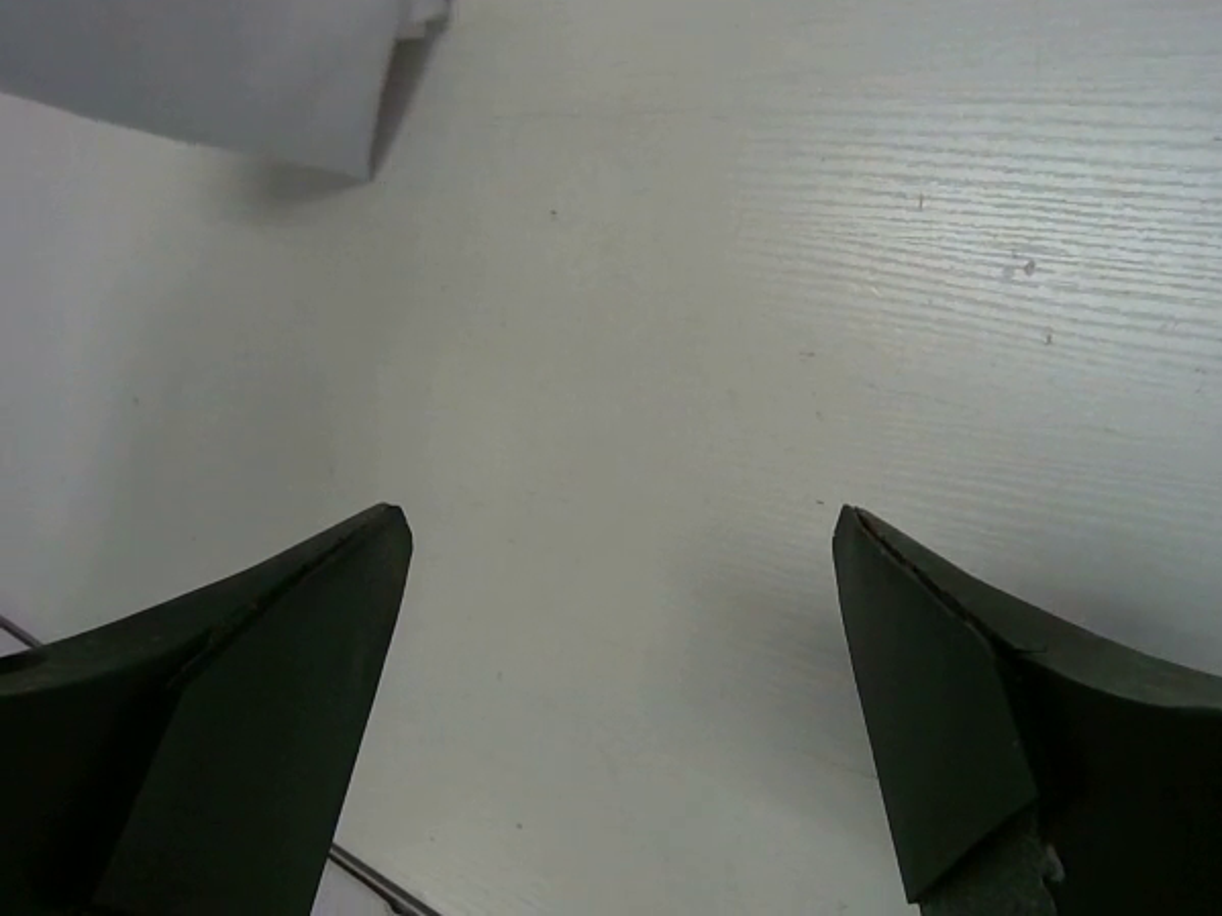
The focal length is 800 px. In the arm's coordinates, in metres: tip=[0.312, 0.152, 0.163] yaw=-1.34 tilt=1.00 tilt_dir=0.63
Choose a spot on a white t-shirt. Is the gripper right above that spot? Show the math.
White t-shirt: pixel (205, 39)
Spot straight below the gripper: (858, 487)
Gap right in the picture ≈ -0.236 m
Gap up in the picture ≈ 0.173 m
Picture right, in the arm's axes = (cos(yaw), sin(yaw)) = (cos(-1.34), sin(-1.34)) = (0.229, -0.973)
Picture up, in the arm's axes = (-sin(yaw), cos(yaw)) = (0.973, 0.229)
Move = gap right * picture right + gap up * picture up = -0.236 * (0.229, -0.973) + 0.173 * (0.973, 0.229) = (0.114, 0.269) m
Goal = tip + move = (0.312, 0.152) + (0.114, 0.269) = (0.426, 0.421) m
Distance to move = sqrt(0.114^2 + 0.269^2) = 0.292 m
Lined up (within 0.02 m)? 0.292 >= 0.02, so no
